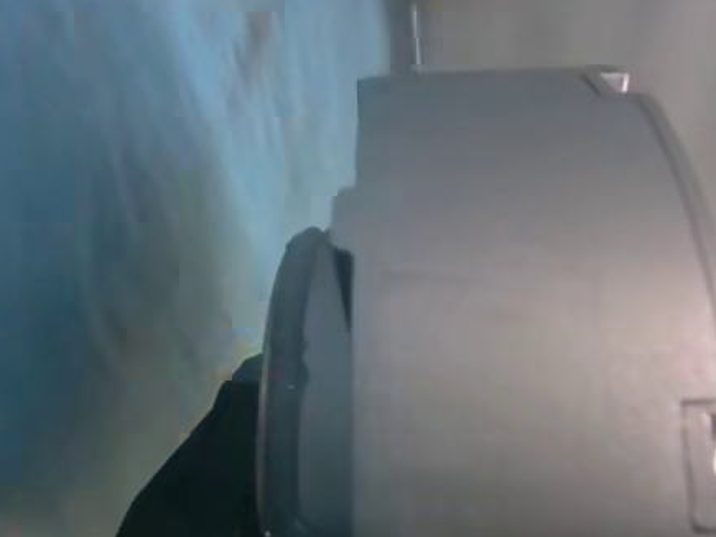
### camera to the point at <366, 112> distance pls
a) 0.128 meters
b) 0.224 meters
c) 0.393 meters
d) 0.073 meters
d

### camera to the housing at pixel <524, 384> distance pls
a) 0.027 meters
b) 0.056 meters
b

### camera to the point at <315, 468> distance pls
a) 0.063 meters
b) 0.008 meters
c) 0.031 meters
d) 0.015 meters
a

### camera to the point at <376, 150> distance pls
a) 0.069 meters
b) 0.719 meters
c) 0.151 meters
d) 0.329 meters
a

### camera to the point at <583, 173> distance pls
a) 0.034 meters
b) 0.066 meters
b

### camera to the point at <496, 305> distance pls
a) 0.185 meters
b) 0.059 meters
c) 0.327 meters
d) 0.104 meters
b

